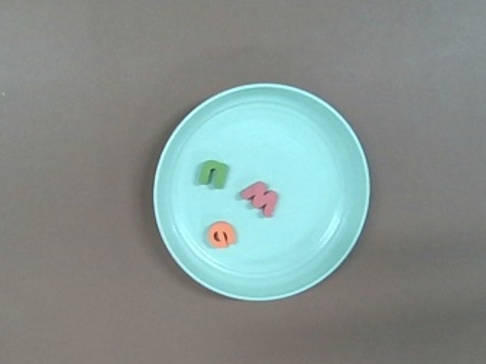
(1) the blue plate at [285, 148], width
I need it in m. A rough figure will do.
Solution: 0.20 metres
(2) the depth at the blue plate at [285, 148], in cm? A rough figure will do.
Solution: 52 centimetres
